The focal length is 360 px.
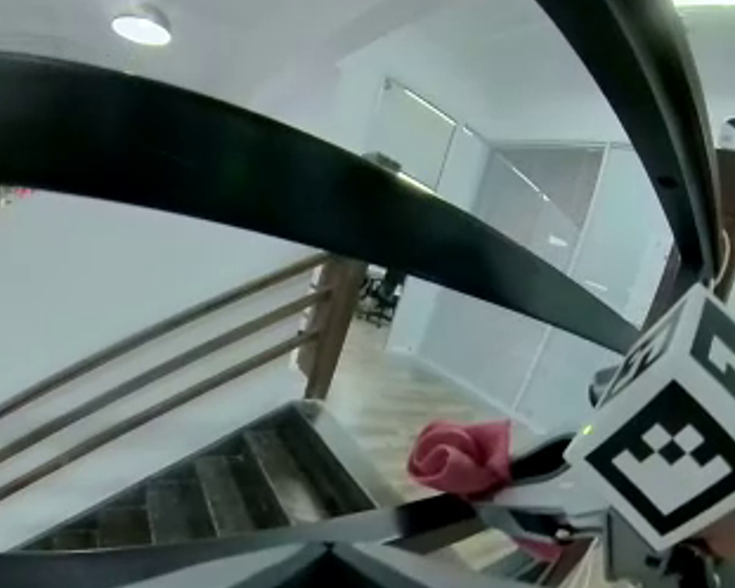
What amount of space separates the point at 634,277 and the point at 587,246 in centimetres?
39.3

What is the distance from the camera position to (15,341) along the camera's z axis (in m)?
0.922

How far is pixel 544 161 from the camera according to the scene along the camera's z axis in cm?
278.7

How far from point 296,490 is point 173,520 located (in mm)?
501

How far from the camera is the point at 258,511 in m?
1.099

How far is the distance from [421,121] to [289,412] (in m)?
2.510

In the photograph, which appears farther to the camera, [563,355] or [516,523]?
[563,355]

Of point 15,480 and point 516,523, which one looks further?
point 15,480

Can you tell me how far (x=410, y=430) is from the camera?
1606mm

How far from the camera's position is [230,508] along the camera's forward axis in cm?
106.1

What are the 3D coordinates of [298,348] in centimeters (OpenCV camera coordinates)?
(-31.0, 24.2, 158.2)

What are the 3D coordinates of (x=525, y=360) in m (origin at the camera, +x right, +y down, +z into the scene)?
(1.187, 0.457, 2.552)

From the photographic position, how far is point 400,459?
1306mm

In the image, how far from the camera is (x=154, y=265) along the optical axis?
1.179 m

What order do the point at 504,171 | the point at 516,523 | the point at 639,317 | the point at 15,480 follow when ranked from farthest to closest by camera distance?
the point at 504,171, the point at 639,317, the point at 15,480, the point at 516,523

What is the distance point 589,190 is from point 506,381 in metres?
1.531

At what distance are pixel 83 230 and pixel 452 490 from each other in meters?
1.358

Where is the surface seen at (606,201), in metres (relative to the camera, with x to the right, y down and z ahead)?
(1.627, -0.686, 2.303)

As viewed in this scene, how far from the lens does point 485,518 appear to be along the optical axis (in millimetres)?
198

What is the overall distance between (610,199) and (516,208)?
782 mm

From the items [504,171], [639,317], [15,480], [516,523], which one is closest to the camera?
[516,523]

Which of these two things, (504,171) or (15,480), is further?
(504,171)

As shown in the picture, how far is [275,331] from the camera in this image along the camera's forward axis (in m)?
1.496
